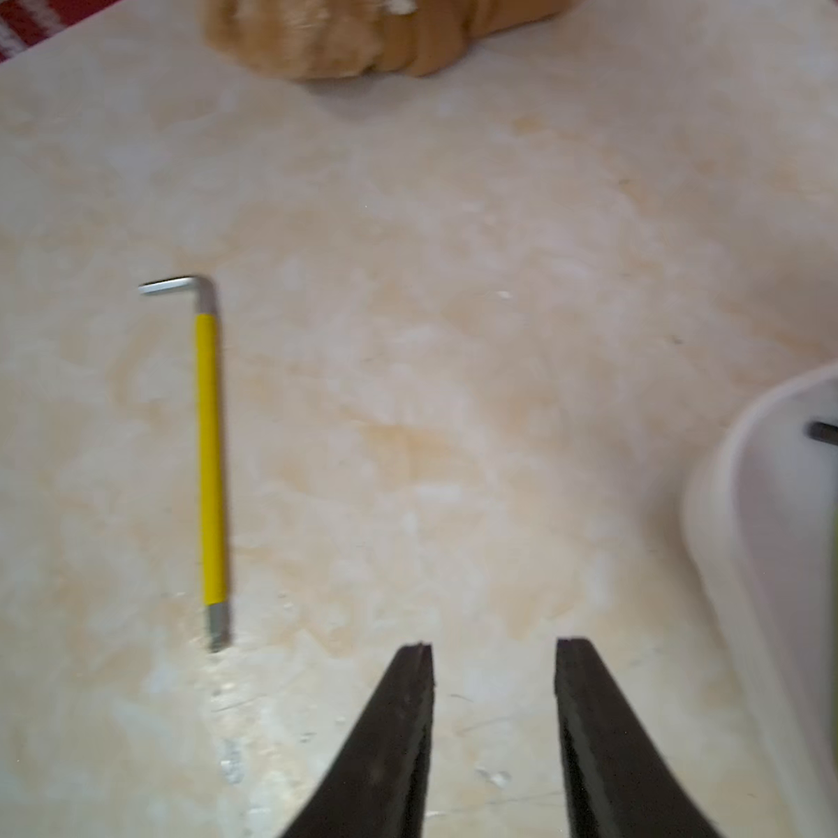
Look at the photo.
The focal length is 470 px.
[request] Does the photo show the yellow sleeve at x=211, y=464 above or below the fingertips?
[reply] above
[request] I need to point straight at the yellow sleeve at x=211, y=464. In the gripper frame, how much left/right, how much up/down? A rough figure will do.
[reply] left by 14 cm, then down by 4 cm
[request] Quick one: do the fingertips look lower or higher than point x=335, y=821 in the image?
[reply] higher
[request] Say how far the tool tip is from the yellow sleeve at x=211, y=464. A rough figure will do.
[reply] 20 cm
